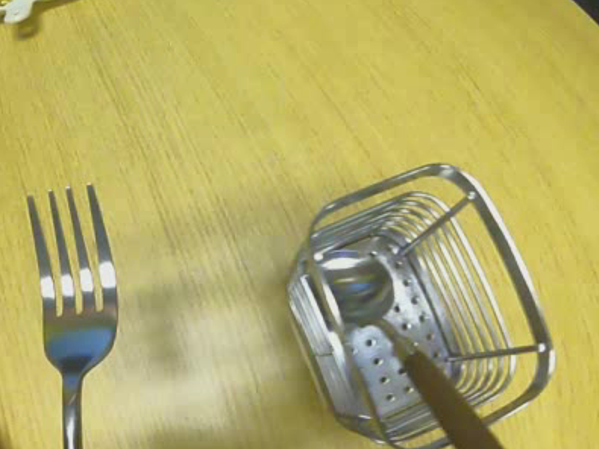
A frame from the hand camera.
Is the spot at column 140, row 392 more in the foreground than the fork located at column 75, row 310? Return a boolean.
false

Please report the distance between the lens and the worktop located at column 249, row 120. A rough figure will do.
0.31 m

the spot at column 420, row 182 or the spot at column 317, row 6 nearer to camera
the spot at column 420, row 182

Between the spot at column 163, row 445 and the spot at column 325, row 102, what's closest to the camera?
the spot at column 163, row 445

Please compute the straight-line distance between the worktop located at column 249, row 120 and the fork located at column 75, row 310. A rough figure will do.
0.21 m

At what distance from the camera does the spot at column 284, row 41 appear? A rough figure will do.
0.34 m

